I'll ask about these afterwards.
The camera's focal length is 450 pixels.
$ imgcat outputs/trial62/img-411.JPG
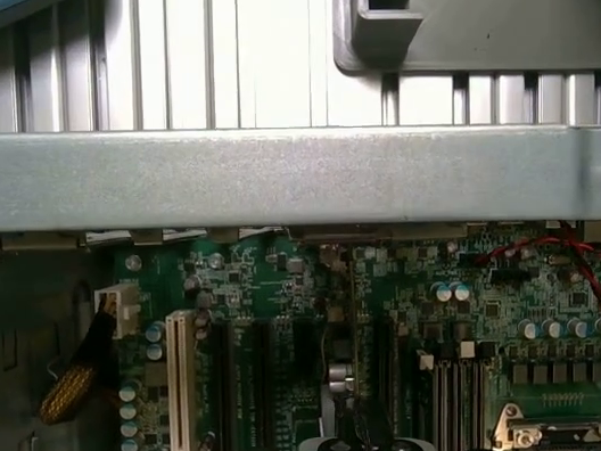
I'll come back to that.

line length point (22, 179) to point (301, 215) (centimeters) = 4.8
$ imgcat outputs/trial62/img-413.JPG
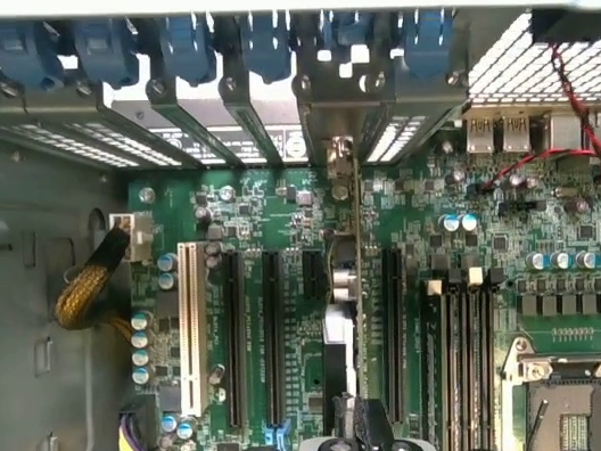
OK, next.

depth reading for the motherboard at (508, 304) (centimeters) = 22.7
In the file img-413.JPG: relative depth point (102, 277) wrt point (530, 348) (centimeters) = -5.2
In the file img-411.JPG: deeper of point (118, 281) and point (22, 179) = point (118, 281)
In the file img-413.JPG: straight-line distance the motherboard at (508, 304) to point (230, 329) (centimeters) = 14.6
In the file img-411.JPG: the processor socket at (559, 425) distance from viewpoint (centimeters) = 21.7
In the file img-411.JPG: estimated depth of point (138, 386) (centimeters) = 23.0
